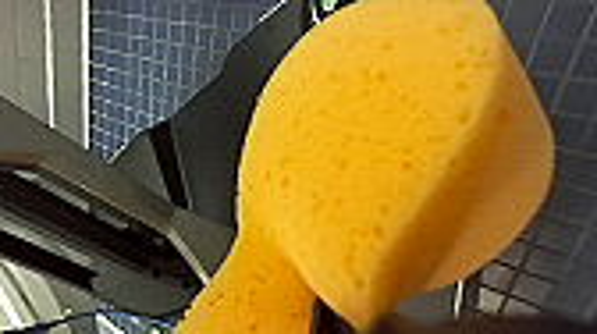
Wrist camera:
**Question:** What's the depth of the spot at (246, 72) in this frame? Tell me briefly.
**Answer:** The depth of the spot at (246, 72) is 37.5 cm.

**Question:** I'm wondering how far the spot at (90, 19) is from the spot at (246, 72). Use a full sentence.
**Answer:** As the crow flies, the spot at (246, 72) to the spot at (90, 19) is 89.7 cm.

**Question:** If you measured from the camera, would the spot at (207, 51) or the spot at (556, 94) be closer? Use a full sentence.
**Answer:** Of the spot at (207, 51) and the spot at (556, 94), the camera is closer to the spot at (556, 94).

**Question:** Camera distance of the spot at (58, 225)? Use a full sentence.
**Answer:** The z-distance from the camera to the spot at (58, 225) is 24.7 cm.

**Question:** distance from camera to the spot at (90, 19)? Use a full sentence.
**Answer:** In this image, the depth of the spot at (90, 19) is roughly 96.7 cm.

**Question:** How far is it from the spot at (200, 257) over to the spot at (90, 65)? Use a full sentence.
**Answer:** The spot at (90, 65) lies at a distance from the spot at (200, 257) of about 100.9 cm.

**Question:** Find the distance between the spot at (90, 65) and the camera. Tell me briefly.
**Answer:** The spot at (90, 65) is at a depth of 101.4 cm.

